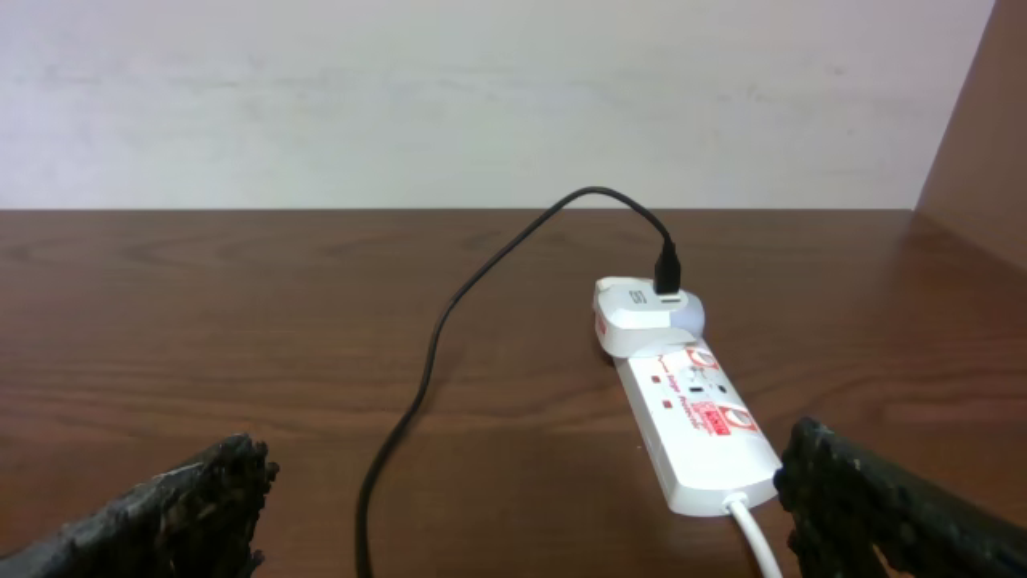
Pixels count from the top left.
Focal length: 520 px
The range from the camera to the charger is 46.0 centimeters.
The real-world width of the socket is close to 6.6 centimeters.
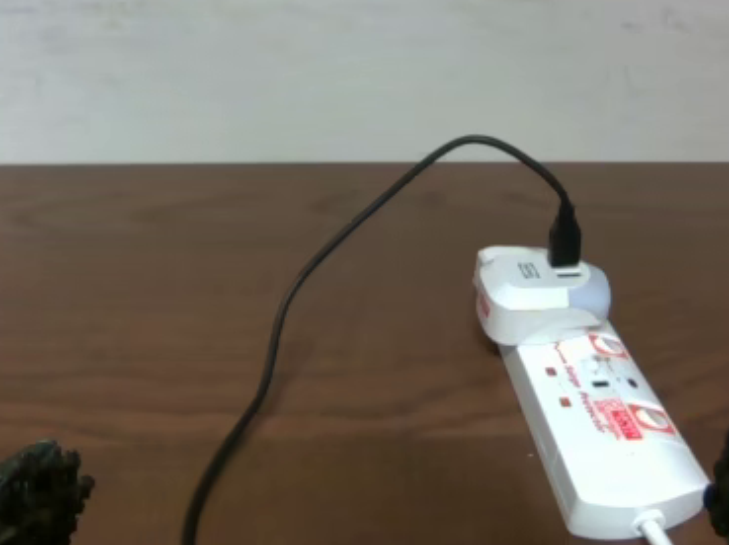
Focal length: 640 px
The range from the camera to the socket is 29.3 centimeters.
